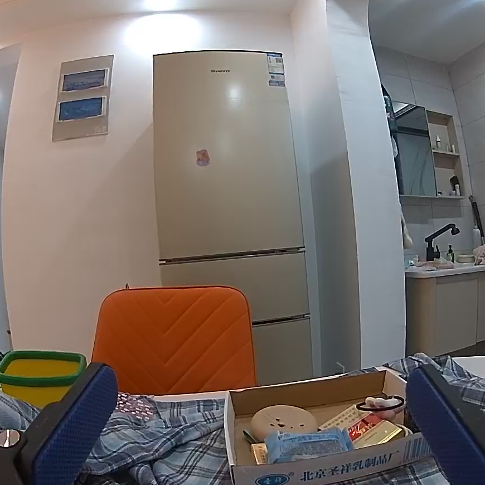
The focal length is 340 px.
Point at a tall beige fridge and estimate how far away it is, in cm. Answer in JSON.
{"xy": [231, 206], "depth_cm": 118.3}
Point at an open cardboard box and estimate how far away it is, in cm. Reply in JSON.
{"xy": [317, 474], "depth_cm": 27.8}
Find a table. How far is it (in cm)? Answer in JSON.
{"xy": [484, 365], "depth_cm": 51.5}
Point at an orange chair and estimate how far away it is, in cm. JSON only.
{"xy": [175, 334], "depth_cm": 64.8}
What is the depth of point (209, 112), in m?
1.161
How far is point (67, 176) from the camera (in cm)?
151.3
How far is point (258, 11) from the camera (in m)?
1.689
